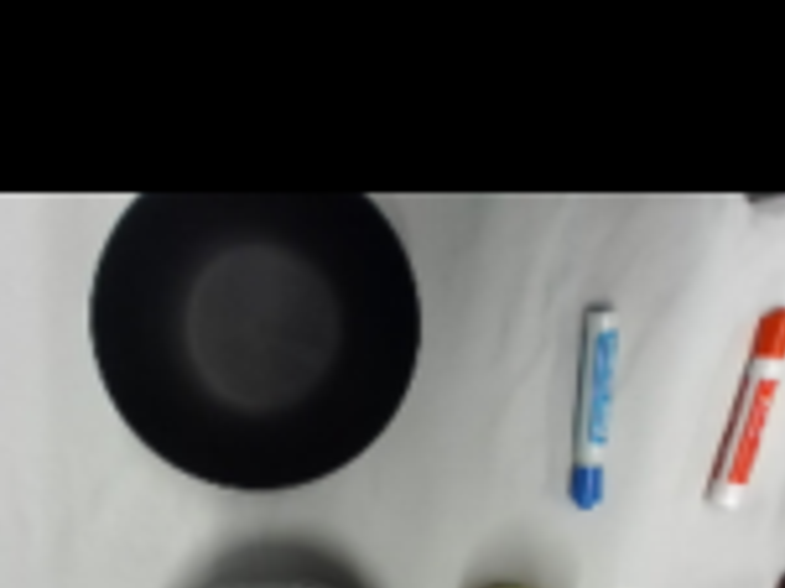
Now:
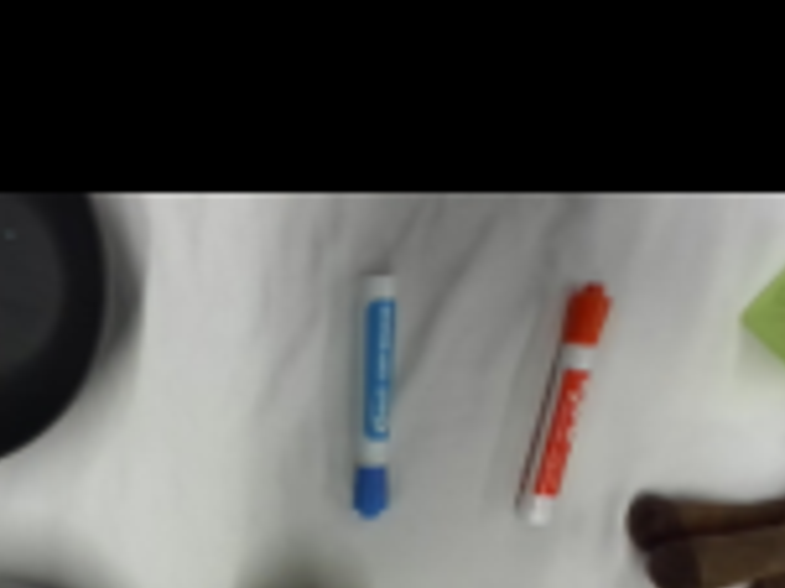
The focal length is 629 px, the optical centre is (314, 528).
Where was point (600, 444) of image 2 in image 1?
[782, 438]
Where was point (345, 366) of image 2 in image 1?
[568, 384]
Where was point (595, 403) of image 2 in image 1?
[781, 405]
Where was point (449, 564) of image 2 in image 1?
[648, 544]
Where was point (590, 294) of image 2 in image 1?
[779, 315]
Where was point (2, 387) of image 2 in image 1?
[287, 416]
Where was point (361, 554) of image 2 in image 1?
[573, 538]
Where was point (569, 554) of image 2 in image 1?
[750, 531]
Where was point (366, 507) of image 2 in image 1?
[582, 500]
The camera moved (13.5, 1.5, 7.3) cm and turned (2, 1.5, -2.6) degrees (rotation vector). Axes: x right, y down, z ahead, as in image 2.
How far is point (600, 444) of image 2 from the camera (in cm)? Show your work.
Same point in image 1: (782, 438)
Lens distortion: small
With the camera's turn undone = (782, 438) rotated by (-2, -1.5, 2.6) degrees = (758, 482)
Shift in x = 758 - 600 = 158 px
Pixels from centre = 758 - 314 = 444 px
Depth = (focal length · move right - pixels from centre · move ahead) / shift = (629 · 13.5 - 444 · 7.3) / 158 = (8491.5 - 3241.2) / 158 = 5250.3 / 158 = 33.2 cm
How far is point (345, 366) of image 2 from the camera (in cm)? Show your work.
Same point in image 1: (568, 384)
Lens distortion: small
With the camera's turn undone = (568, 384) rotated by (-2, -1.5, 2.6) degrees = (553, 419)
Shift in x = 553 - 345 = 208 px
Pixels from centre = 553 - 314 = 239 px
Depth = (focal length · move right - pixels from centre · move ahead) / shift = (629 · 13.5 - 239 · 7.3) / 208 = (8491.5 - 1744.7) / 208 = 6746.8 / 208 = 32.4 cm
